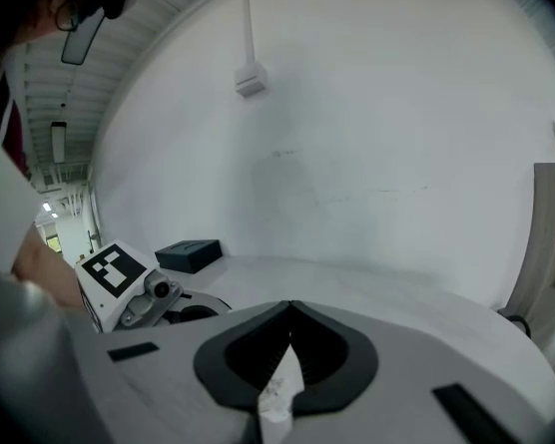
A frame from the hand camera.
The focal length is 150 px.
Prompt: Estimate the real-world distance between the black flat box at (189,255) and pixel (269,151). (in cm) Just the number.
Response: 40.7

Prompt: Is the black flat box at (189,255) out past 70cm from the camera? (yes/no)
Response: no

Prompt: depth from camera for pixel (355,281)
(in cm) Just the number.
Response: 29.8

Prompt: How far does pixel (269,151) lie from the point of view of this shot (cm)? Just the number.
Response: 41.9

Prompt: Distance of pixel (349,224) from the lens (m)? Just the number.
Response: 0.376

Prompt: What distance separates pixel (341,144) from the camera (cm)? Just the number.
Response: 34.1

